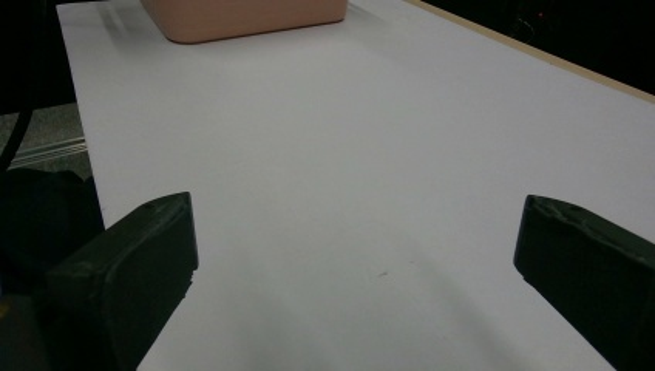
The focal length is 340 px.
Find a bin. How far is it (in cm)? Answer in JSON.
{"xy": [247, 16], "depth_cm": 39.1}
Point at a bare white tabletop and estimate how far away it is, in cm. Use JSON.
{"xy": [363, 155], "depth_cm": 25.8}
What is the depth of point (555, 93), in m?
0.356
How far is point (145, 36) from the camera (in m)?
0.392
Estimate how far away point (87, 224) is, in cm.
27.8
